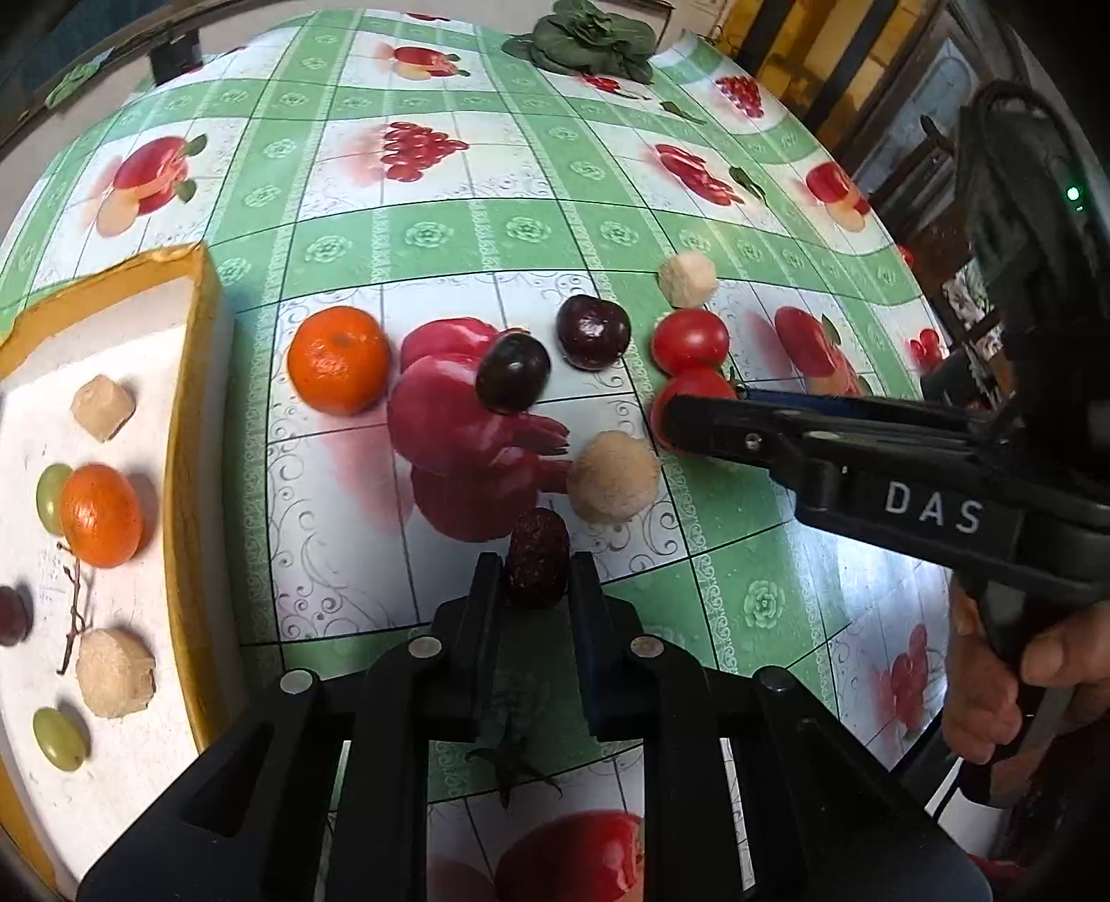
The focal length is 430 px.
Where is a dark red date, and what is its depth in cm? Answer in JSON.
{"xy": [535, 566], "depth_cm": 11.4}
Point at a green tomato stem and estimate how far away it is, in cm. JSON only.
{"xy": [511, 760], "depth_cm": 10.7}
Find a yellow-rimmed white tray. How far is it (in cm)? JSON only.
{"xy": [190, 388], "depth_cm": 9.4}
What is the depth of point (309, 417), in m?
0.14
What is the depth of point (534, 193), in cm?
20.8
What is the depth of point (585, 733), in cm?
11.4
